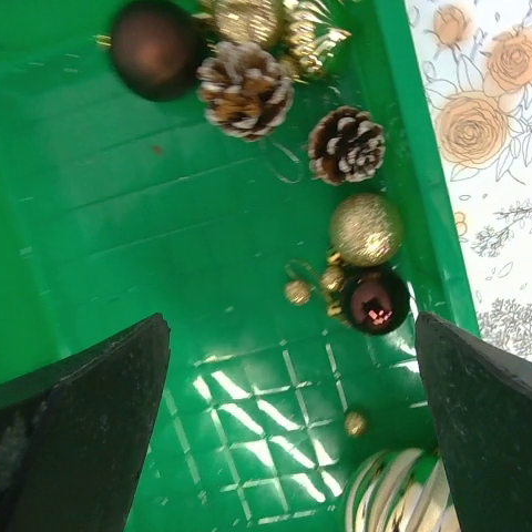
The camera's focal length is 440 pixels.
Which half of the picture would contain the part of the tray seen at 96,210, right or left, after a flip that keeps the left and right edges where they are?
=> left
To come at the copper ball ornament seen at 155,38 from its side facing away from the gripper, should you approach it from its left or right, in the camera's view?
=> left
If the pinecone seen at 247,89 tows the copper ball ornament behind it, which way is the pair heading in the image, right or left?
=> right
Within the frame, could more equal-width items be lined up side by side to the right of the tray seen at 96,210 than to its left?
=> yes
